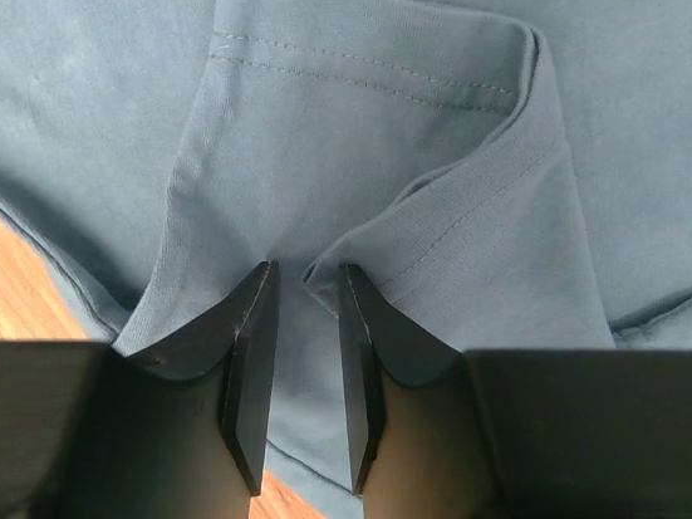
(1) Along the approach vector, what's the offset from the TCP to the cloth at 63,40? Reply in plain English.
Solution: The forward distance from the fingertips along the approach axis to the cloth at 63,40 is 4.3 centimetres.
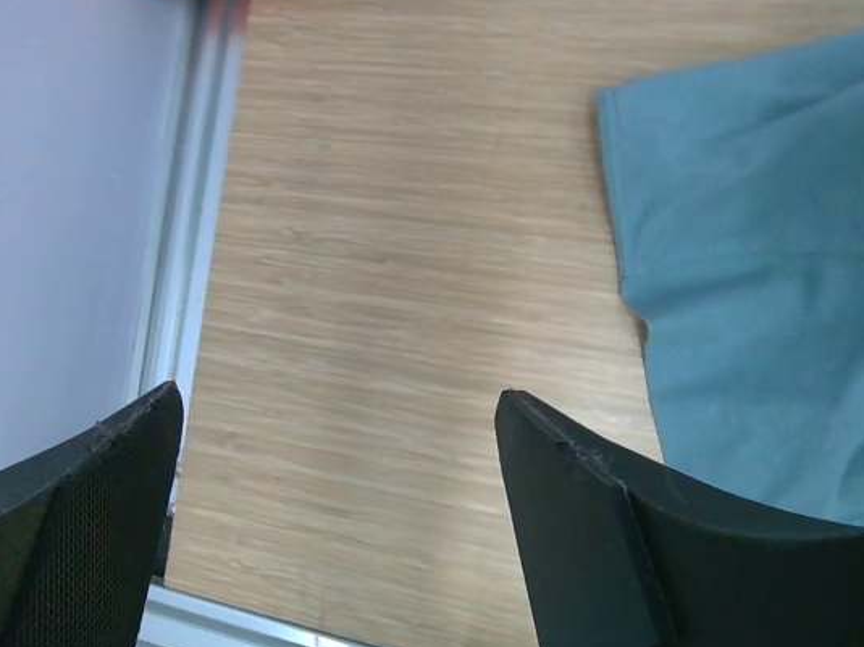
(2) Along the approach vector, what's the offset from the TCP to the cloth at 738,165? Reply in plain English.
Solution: The forward distance from the fingertips along the approach axis to the cloth at 738,165 is 20.9 centimetres.
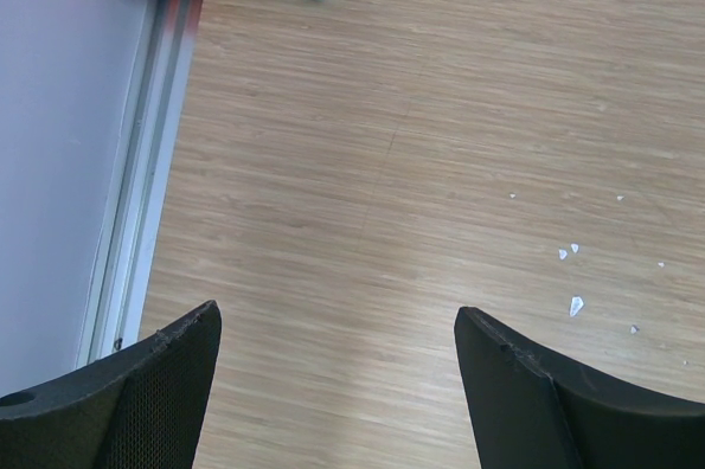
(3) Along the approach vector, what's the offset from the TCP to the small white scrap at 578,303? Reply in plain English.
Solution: The forward distance from the fingertips along the approach axis to the small white scrap at 578,303 is 11.9 centimetres.
